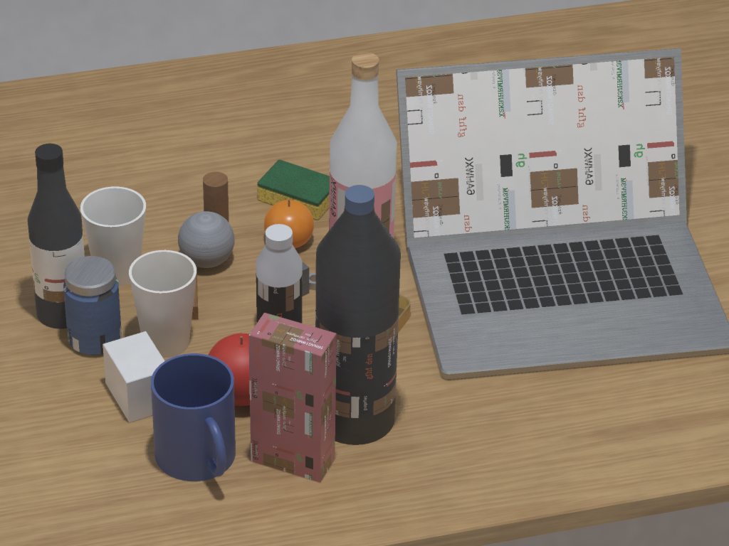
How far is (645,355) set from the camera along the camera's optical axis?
2617 mm

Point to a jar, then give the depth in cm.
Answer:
(92, 304), 256.0 cm

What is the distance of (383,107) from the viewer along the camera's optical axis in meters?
2.995

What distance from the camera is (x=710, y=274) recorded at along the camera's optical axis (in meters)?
2.746

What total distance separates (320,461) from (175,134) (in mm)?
654

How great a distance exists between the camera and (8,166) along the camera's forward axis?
113.56 inches

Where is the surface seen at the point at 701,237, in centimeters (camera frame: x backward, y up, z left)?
(-280.0, 4.3, -40.8)

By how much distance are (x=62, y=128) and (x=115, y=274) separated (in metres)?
0.328

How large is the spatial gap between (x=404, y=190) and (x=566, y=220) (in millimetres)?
201

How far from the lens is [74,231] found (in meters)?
2.573

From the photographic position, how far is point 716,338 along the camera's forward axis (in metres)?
2.639

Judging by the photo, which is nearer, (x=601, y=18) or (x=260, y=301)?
(x=260, y=301)

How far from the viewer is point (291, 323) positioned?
7.832 feet

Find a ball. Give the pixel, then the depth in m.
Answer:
(206, 239), 2.693 m

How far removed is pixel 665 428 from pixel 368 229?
43.3cm

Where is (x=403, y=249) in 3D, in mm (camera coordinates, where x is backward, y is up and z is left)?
(-2772, 29, -46)

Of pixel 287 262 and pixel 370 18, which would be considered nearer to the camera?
pixel 287 262

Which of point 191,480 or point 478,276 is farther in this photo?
point 478,276

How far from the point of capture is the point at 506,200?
9.070 feet
